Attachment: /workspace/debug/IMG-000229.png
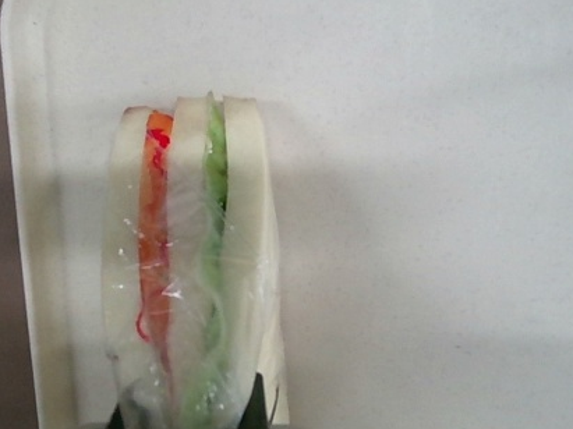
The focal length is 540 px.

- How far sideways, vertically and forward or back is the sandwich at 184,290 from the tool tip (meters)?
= left: 0.001 / up: 0.041 / back: 0.023
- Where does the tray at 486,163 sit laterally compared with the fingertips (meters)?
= right: 0.096
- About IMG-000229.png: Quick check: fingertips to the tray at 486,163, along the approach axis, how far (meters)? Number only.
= 0.030
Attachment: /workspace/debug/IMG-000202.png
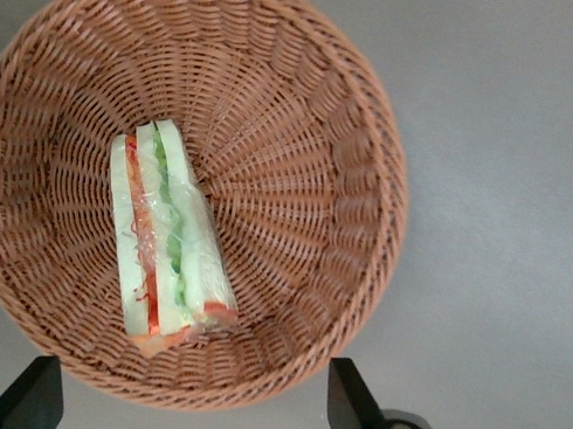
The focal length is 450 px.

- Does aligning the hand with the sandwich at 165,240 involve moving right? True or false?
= false
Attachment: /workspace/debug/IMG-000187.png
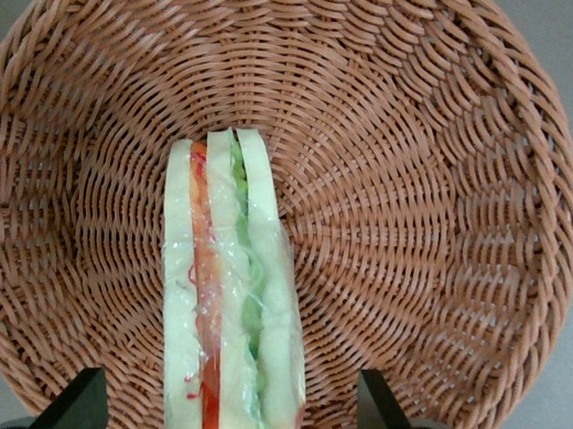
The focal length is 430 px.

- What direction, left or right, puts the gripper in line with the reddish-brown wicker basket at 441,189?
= right
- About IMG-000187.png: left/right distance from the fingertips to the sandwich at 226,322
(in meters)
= left: 0.003
